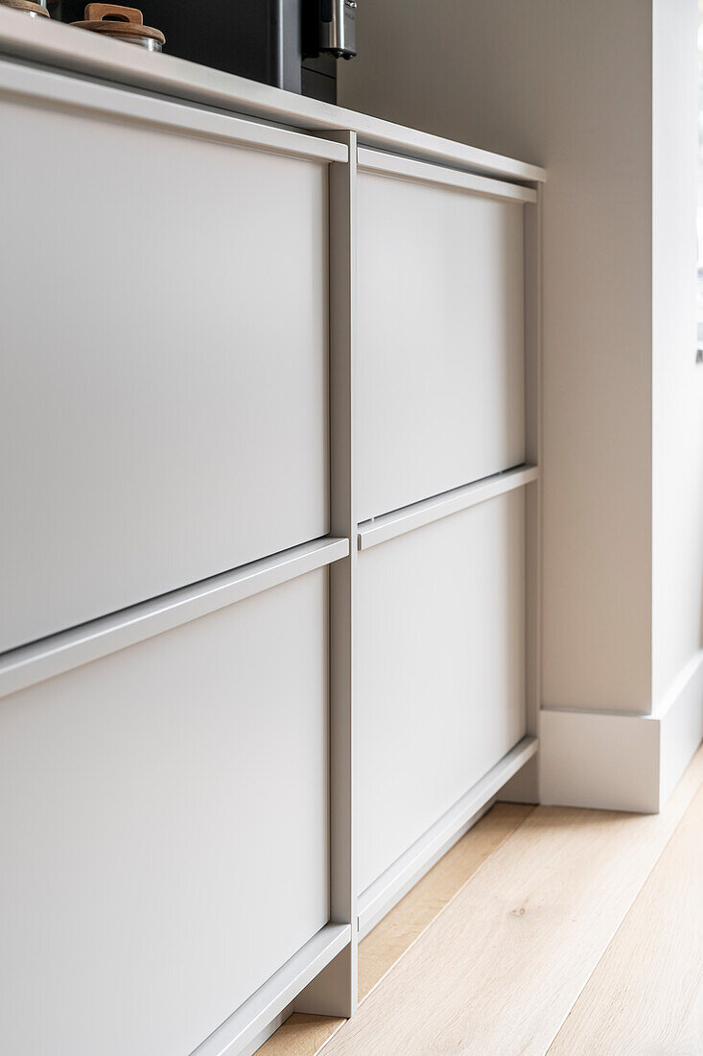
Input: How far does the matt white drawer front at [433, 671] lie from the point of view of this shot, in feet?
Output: The matt white drawer front at [433, 671] sits about 7.5 feet away.
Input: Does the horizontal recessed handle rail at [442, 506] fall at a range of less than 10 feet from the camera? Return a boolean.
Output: True
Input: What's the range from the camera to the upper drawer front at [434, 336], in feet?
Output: It's 7.3 feet away.
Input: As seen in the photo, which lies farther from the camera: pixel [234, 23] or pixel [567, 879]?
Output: Pixel [567, 879], I'd say.
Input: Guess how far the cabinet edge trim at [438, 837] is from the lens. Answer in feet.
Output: Estimated at 7.5 feet.
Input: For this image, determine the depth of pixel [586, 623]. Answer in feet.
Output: Estimated at 8.8 feet.
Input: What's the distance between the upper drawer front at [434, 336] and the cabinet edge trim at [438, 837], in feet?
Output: roughly 2.0 feet
